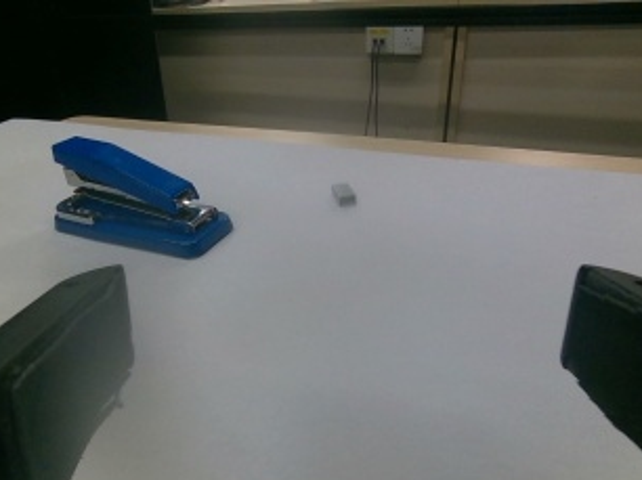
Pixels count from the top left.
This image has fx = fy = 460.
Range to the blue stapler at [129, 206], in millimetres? roughly 312 mm
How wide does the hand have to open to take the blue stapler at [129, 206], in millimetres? roughly 58 mm
